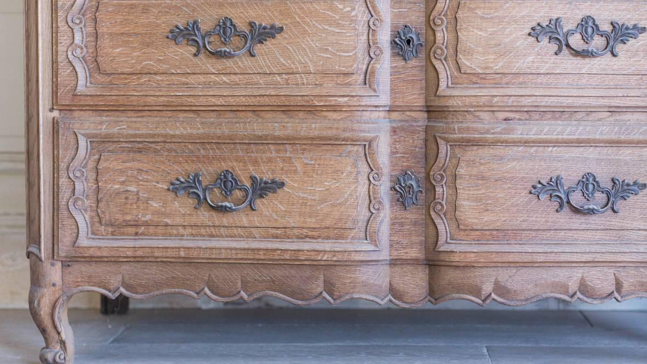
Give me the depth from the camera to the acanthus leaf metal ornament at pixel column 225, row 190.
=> ~5.1 ft
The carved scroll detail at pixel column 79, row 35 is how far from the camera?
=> ~5.1 ft
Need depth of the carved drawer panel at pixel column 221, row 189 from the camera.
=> ~5.1 ft
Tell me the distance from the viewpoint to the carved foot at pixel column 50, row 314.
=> ~5.1 ft
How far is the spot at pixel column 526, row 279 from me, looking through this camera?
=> ~5.1 ft
